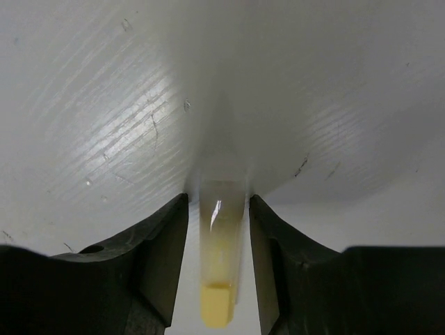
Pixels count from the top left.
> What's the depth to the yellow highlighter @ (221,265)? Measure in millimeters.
About 156 millimeters.
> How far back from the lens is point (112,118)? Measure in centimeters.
Somewhere near 12.8 centimeters.
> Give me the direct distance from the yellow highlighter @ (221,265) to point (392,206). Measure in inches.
They're about 4.0 inches apart.
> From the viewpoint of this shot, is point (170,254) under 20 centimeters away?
Yes.
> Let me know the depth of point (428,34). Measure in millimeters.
About 110 millimeters from the camera.
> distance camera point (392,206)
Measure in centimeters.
15.2 centimeters or so.
